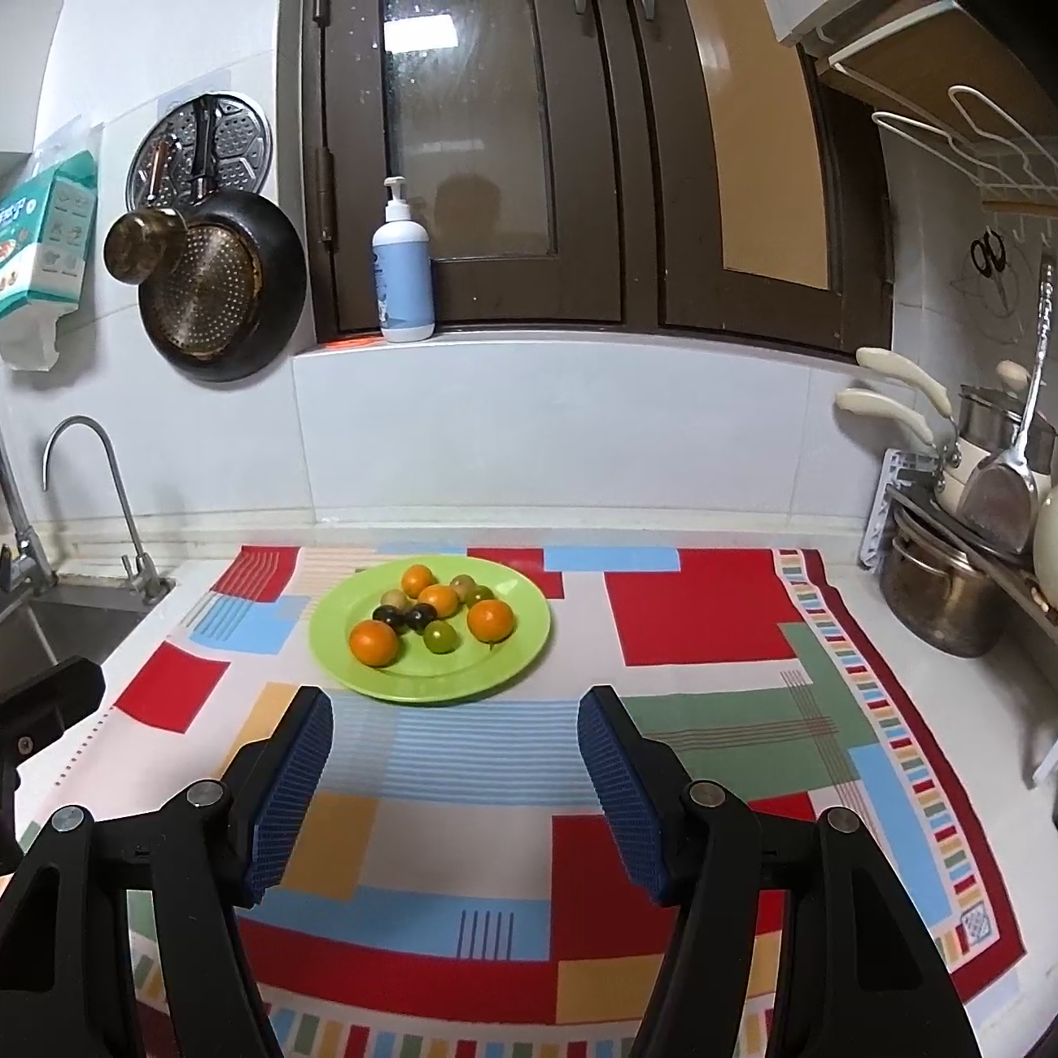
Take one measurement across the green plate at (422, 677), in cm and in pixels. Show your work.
Real size: about 21.3 cm
Edge pixels: (309, 629), (549, 629)
Size in pixels = 549 - 309 = 240 px
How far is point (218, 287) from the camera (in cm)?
42.0
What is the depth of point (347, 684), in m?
0.38
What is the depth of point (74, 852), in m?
0.05
